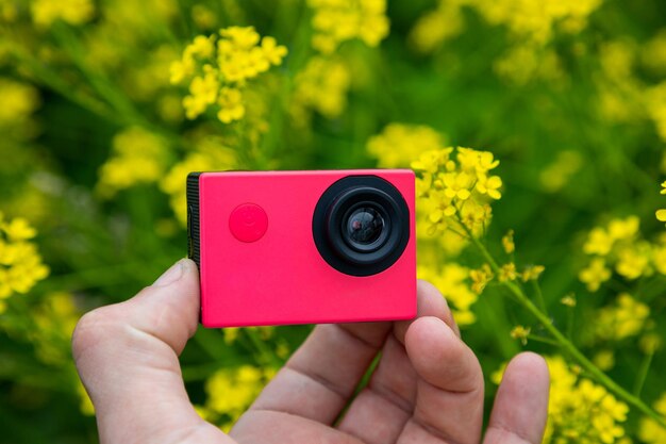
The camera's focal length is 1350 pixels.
- width (the camera lens at (361,225)) (mm): 26
- Distance (the action camera at (302,246), the flower cluster at (223,70)) (mm): 72
- true width of the flower cluster at (223,70) (mm): 32
- the camera lens at (361,225) camera distance (mm): 367
